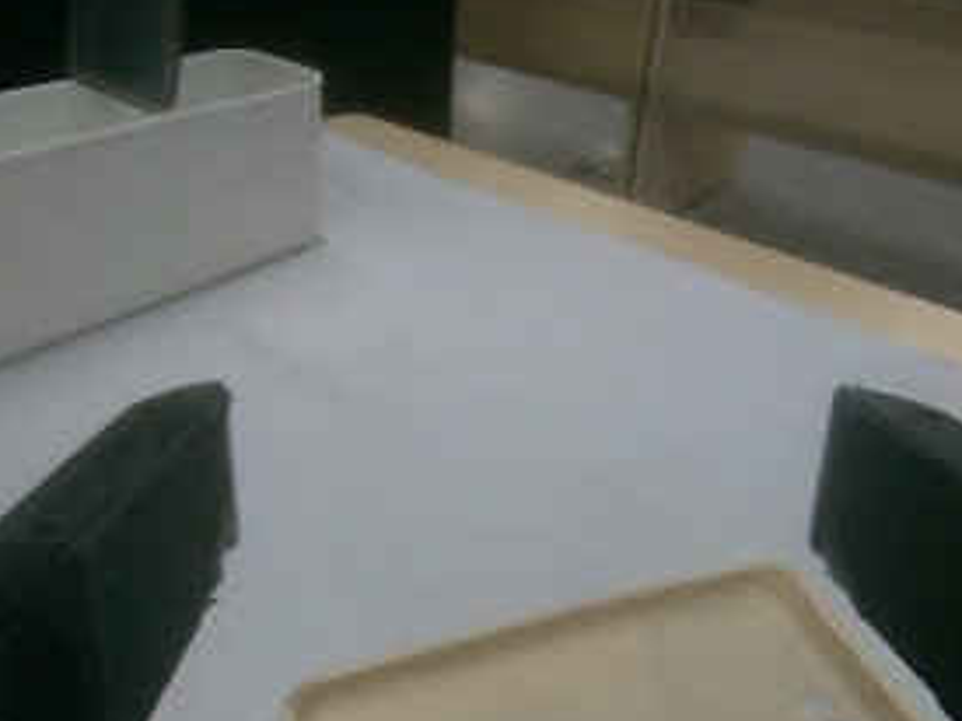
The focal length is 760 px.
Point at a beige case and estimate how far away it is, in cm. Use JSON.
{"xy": [687, 687], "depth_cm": 22.7}
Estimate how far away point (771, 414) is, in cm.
33.3
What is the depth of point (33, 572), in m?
0.061
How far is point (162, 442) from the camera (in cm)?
7.8
